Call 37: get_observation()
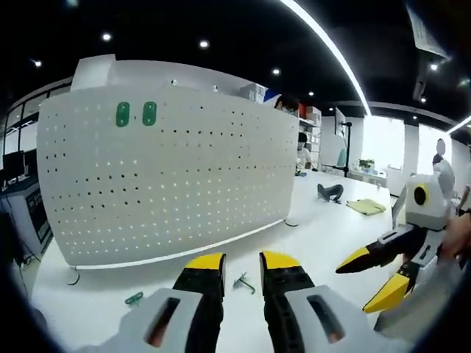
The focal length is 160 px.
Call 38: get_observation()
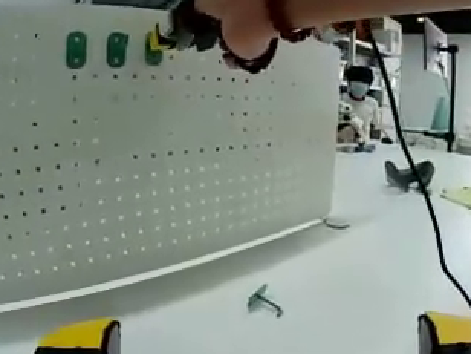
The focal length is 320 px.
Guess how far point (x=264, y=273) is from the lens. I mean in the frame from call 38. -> I'd say 47.1 cm.
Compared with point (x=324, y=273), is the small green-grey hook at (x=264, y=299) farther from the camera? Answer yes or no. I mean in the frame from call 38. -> no
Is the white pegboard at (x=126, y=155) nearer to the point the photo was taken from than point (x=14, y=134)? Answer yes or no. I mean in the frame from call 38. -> no
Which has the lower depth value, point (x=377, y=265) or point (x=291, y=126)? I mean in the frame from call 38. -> Point (x=377, y=265) is in front.
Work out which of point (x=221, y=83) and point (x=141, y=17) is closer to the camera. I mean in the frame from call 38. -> Point (x=141, y=17) is in front.
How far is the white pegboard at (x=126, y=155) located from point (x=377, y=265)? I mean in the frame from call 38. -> 41.4 cm
